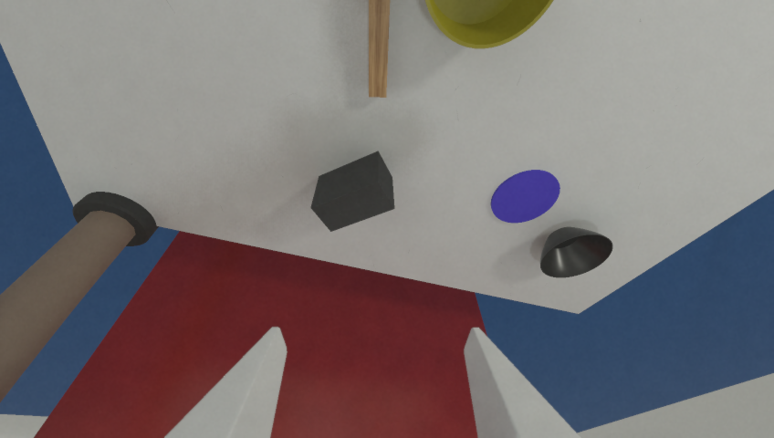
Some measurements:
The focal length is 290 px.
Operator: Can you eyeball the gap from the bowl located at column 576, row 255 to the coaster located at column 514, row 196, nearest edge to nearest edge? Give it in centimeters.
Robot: ~4.1 cm.
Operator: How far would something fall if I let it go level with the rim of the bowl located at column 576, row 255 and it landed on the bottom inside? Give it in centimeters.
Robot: ~4.1 cm.
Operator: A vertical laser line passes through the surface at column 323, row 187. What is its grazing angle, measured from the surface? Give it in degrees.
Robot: ~0 degrees.
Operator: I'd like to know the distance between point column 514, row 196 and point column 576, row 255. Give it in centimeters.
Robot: ~17.6 cm.
